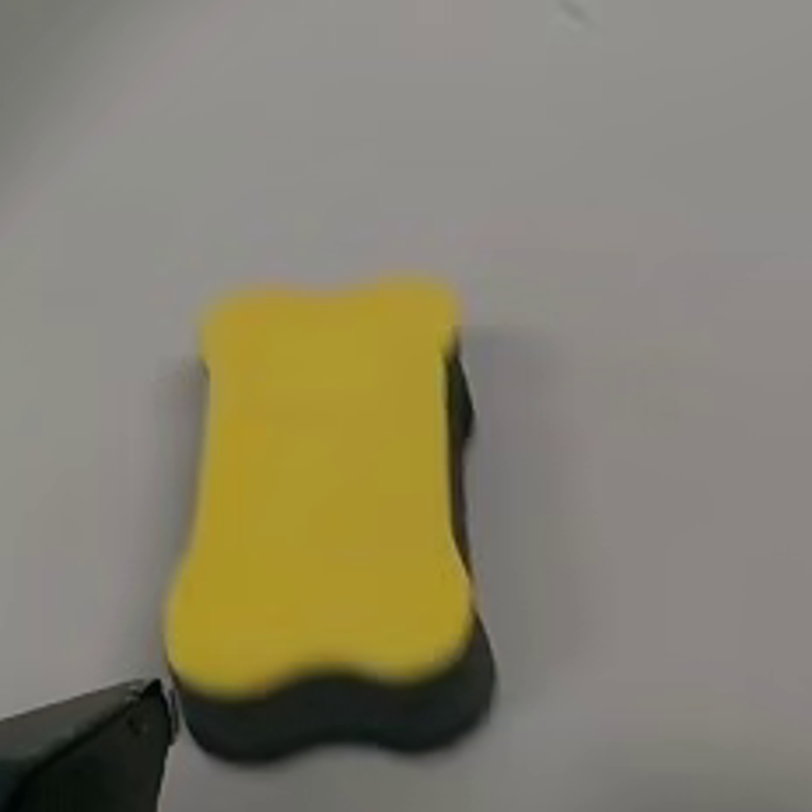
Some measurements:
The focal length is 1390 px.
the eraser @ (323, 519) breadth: 3.5 cm
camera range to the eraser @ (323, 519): 17.1 cm
